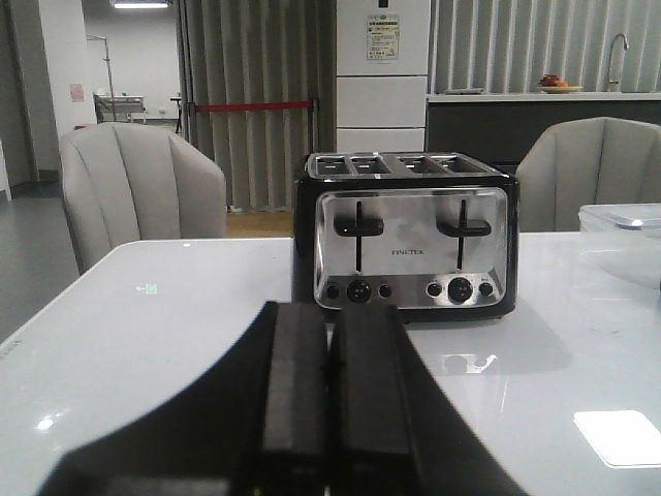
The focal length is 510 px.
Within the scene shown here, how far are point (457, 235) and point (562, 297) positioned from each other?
23.1cm

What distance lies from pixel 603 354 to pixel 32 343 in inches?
24.12

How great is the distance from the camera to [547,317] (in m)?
0.616

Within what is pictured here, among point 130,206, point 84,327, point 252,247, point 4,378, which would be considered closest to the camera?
point 4,378

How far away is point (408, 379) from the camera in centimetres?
8.7

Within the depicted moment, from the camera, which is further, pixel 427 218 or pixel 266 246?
pixel 266 246

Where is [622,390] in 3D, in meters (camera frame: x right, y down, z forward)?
(0.267, 0.151, 0.469)

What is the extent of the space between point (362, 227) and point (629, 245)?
1.410 feet

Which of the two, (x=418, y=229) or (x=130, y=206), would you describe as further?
(x=130, y=206)

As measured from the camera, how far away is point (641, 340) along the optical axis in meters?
0.560

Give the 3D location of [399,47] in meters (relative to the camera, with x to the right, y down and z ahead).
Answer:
(0.441, -1.159, 3.312)

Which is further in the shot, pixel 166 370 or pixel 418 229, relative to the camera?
pixel 418 229

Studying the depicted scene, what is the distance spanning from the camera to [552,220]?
1738 mm

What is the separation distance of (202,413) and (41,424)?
0.442m

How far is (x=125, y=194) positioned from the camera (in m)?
1.536

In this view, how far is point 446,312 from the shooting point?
1.896 feet

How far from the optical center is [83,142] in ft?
4.741

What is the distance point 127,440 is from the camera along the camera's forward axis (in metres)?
0.064

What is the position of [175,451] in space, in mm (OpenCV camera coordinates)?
(-19, 28, 63)

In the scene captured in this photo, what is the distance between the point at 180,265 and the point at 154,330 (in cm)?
22.3

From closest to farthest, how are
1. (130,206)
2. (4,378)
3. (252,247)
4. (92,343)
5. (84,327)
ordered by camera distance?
1. (4,378)
2. (92,343)
3. (84,327)
4. (252,247)
5. (130,206)

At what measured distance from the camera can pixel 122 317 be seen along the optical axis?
62.4cm

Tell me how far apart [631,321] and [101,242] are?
1309 millimetres
